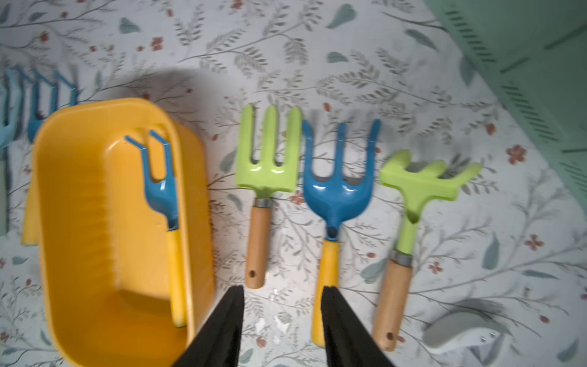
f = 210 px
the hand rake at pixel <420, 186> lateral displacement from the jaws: Right: 13.4 cm.
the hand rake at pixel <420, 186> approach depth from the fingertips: 12.0 cm.
